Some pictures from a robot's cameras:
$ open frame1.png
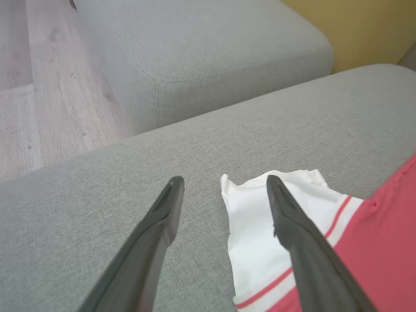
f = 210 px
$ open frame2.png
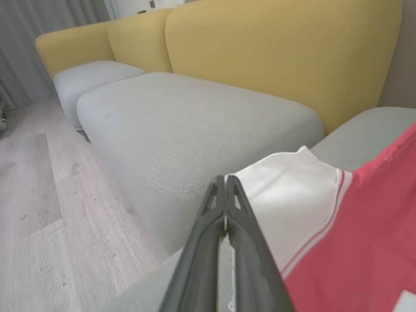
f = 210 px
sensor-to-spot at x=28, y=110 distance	92.1 inches
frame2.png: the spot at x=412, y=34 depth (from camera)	24.0 inches
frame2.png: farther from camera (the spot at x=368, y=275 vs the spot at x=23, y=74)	The spot at x=23, y=74
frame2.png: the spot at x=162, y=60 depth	56.2 inches
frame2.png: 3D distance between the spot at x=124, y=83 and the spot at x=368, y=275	47.3 inches
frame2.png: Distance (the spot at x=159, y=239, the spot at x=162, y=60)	49.1 inches
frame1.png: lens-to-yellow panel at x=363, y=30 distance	20.9 inches
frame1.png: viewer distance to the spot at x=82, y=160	10.2 inches
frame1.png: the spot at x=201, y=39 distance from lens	17.5 inches
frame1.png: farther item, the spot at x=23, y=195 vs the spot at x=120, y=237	The spot at x=23, y=195
